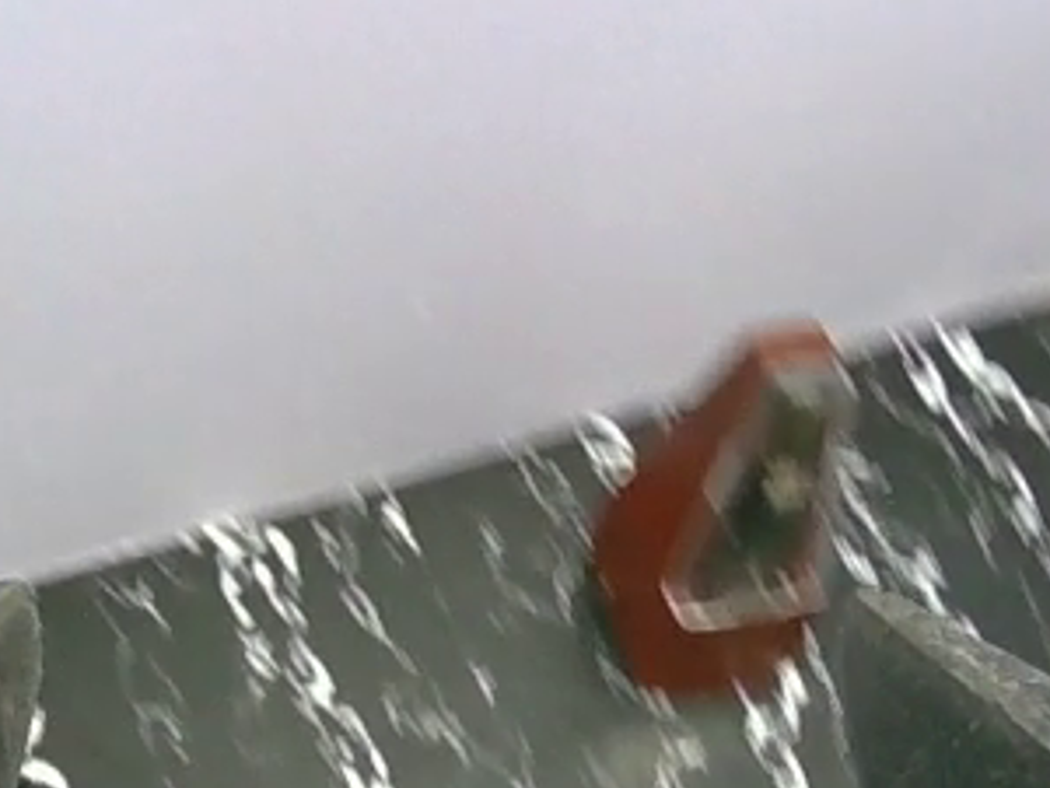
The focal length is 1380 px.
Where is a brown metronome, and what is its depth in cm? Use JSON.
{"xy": [715, 534], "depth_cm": 62.6}
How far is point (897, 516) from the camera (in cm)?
78.4
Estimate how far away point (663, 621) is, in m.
0.660
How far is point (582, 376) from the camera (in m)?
0.770
